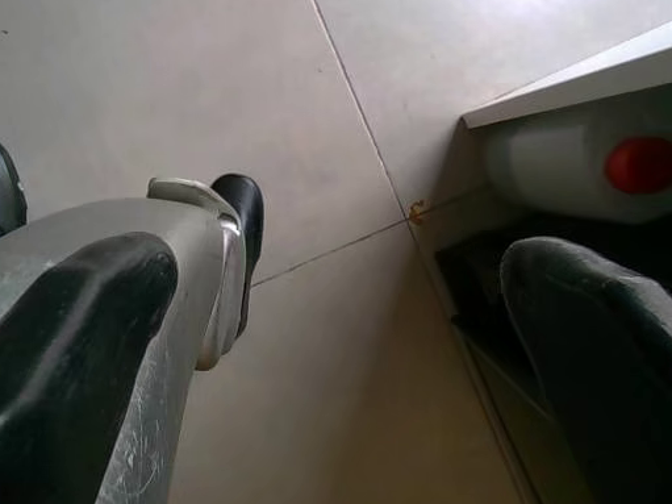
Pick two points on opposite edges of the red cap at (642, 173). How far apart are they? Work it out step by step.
Actual size ≈ 4.5 cm
Endpoints: (642, 137), (642, 194)
Apparent size = 194 - 137 = 57 px
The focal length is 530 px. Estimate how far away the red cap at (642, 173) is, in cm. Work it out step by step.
Depth = focal length × actual size / apparent size = 530 × 4.5 / 57 = 41.8 cm
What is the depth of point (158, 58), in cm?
62.8
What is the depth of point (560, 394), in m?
0.085
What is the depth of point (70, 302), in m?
0.070
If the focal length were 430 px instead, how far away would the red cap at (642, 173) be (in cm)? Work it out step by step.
Depth = focal length × actual size / apparent size = 430 × 4.5 / 57 = 33.9 cm
